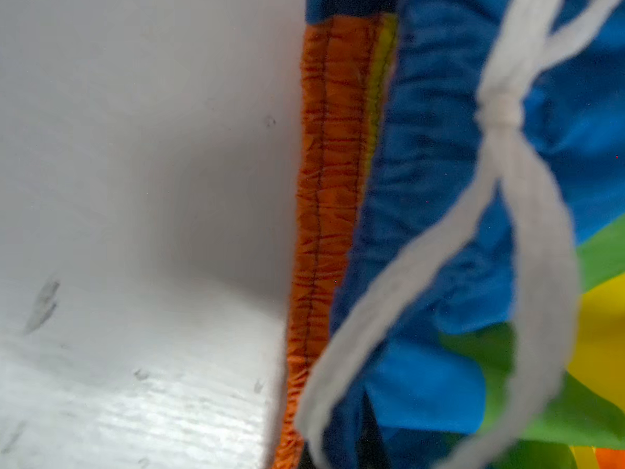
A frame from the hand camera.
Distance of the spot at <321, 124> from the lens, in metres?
0.103 m

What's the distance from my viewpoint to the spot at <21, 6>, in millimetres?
79 mm

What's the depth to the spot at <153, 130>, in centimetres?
9.4 cm

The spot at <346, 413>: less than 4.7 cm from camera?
no

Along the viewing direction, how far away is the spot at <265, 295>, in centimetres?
11.9 cm

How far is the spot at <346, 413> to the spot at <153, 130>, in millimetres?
80 mm

